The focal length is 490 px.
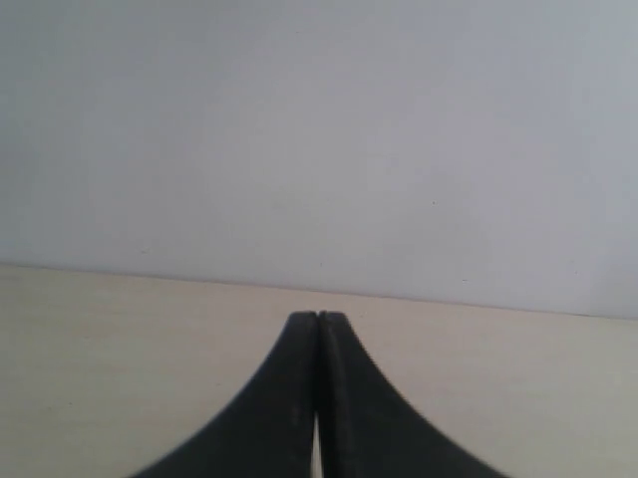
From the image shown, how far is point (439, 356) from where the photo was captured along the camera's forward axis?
0.634m

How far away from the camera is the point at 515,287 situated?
0.823 meters

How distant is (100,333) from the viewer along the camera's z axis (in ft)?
1.739

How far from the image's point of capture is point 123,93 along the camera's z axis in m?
0.588

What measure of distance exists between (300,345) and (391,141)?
60.8 centimetres

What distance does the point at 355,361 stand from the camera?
0.091 metres

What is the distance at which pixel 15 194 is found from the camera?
23.86 inches

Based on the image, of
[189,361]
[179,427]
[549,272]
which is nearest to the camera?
[179,427]

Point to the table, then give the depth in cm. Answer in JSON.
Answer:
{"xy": [100, 379], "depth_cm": 45.9}

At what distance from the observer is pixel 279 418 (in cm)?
7.2

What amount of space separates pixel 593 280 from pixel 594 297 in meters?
0.037

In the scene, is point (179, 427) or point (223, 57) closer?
point (179, 427)

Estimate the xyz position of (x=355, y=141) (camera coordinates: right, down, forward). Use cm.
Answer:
(5.2, -10.3, 67.0)

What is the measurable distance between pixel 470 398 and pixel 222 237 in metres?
0.373

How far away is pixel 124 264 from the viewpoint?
667mm

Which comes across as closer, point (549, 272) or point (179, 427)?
point (179, 427)

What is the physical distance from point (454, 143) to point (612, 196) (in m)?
0.301

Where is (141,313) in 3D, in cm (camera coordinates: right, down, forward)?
(-20.9, 11.4, 58.5)
